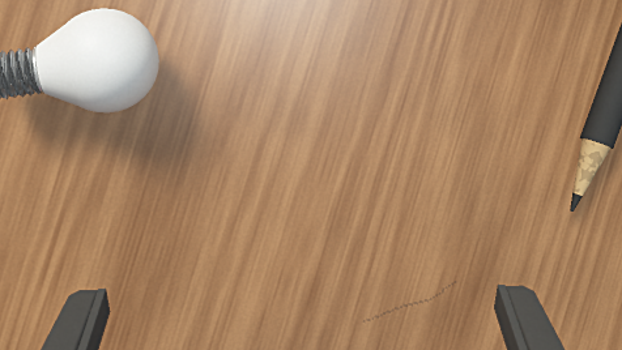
Robot self-check: advance 0.9 inches in gripper direction; still short of the spot at (143, 301)? yes
Before grasping the bulb at (81, 64), what lateral and vertical alignment move is needed (inches)? Digits only. Count right and down as positive. -2.0, -0.7
How far away is the spot at (238, 45) from the hand's fingertips (inches)? Digits only. 3.4
How far forward of the tool tip is the bulb at (81, 64), along the tool axis (inches)? Digits only. 2.2
Can you confirm the jaws are lined up with the spot at (143, 301) to within 1 inch? no
